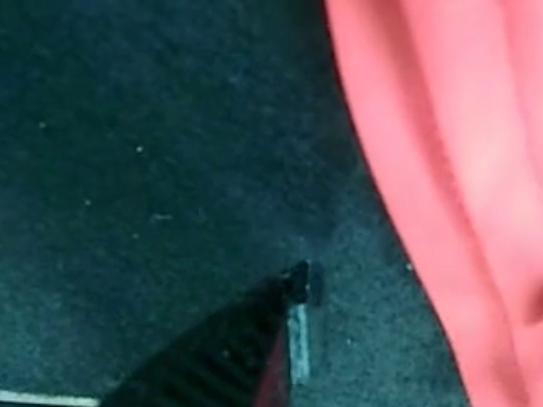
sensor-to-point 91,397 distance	0.168m.
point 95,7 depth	0.110m.
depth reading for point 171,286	0.142m.
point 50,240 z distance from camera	0.141m.
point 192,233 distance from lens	0.133m.
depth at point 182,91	0.115m.
